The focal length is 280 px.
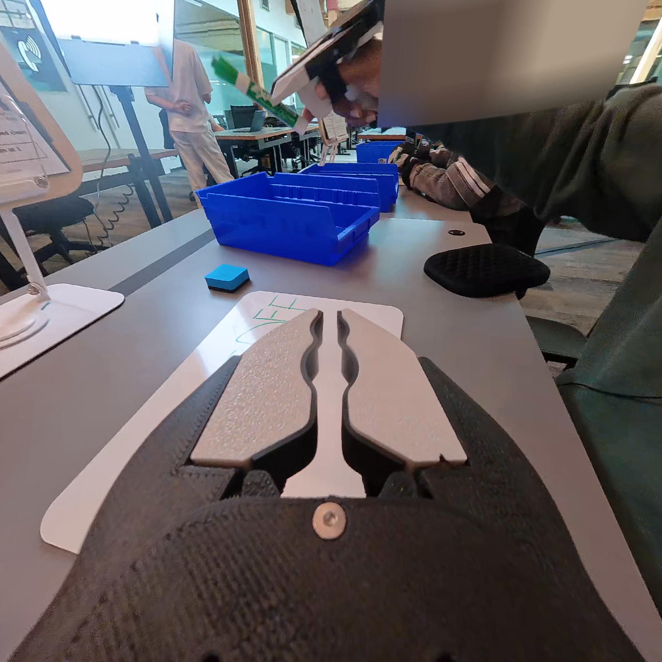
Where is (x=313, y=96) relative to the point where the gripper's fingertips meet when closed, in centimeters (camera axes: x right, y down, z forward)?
(-2.0, -27.5, 19.1)

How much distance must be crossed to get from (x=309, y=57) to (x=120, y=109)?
5992 mm

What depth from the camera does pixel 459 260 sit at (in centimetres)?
45.0

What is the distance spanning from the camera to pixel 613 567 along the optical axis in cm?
16.5

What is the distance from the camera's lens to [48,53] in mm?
3407

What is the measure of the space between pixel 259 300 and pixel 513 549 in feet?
1.29

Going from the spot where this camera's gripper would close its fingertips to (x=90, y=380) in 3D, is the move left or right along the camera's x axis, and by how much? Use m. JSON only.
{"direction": "left", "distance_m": 0.252}

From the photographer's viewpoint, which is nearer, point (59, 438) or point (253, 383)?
point (253, 383)

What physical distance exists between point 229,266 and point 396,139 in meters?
2.33

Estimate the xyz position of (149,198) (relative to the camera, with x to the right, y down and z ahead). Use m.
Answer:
(-1.428, -1.038, 2.181)

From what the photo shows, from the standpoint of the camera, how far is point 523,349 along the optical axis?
31.4 centimetres

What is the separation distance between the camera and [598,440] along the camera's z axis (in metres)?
0.23

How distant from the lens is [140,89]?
167.41 inches

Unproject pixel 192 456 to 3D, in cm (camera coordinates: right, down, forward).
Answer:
(-3.2, 2.9, 6.4)

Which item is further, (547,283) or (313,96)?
(547,283)

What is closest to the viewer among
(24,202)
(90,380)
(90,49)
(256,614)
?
(256,614)

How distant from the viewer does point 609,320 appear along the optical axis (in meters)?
0.26

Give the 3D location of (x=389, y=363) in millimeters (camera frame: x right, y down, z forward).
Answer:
(19, 11, 93)

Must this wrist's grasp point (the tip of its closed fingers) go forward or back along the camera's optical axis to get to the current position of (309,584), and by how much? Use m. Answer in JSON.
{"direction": "back", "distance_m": 0.102}

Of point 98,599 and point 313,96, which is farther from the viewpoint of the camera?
point 313,96

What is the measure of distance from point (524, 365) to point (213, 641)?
338 mm

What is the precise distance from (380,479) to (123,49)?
36.40 inches

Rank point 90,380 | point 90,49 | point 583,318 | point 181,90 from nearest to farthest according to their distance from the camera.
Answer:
point 90,380, point 90,49, point 583,318, point 181,90

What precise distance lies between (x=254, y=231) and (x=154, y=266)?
0.627ft

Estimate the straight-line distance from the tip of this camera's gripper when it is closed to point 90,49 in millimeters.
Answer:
837

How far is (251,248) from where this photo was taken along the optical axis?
1.792ft

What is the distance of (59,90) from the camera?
361.9 centimetres
